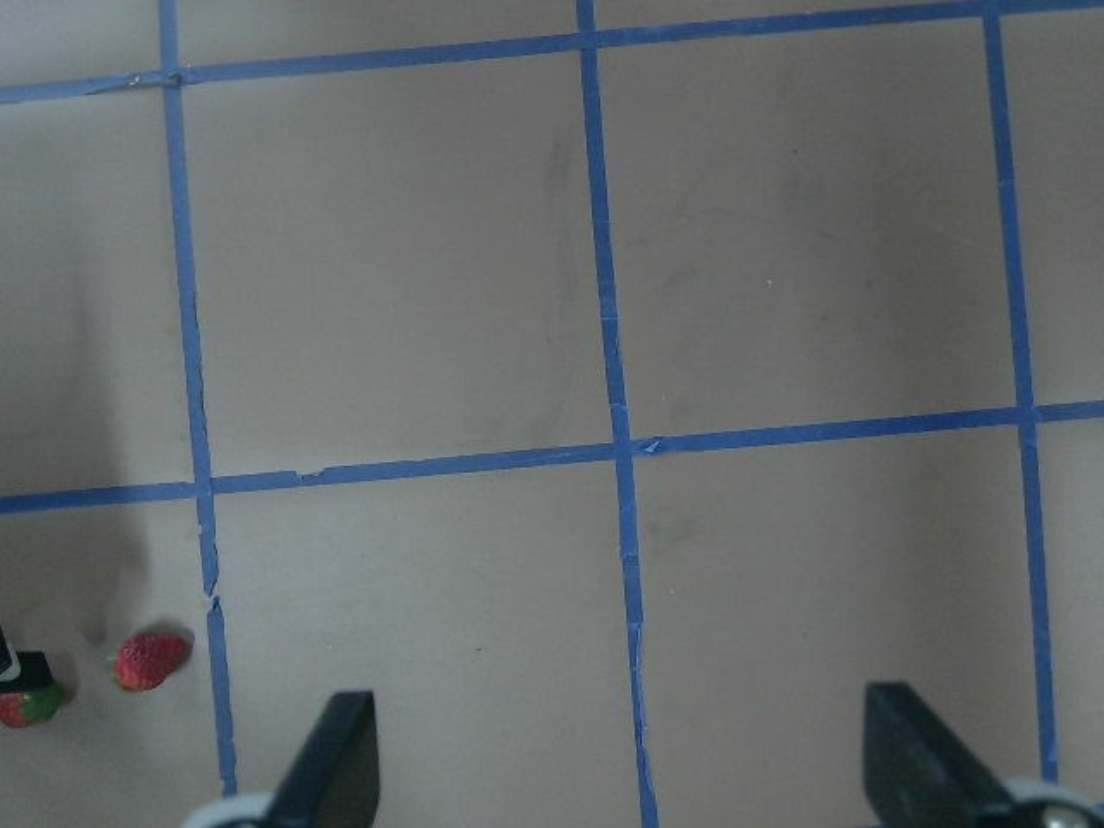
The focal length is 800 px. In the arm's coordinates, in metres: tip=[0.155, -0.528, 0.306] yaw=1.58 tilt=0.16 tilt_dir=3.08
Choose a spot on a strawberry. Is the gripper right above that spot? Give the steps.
Strawberry: at (147, 656)
Spot straight below the gripper: (576, 544)
Offset right in the picture ≈ -0.239 m
Offset up in the picture ≈ -0.055 m
Picture right, in the arm's axes = (cos(yaw), sin(yaw)) = (cos(1.58), sin(1.58)) = (-0.009, 1.000)
Picture up, in the arm's axes = (-sin(yaw), cos(yaw)) = (-1.000, -0.009)
Move = offset right × picture right + offset up × picture up = -0.239 × (-0.009, 1.000) + (-0.055) × (-1.000, -0.009) = (0.057, -0.239) m
Goal = tip + move = (0.155, -0.528) + (0.057, -0.239) = (0.212, -0.767) m
Distance to move = √(0.057² + (-0.239)²) = 0.246 m
Lined up (within 0.02 m)? 0.246 ≥ 0.02, so no
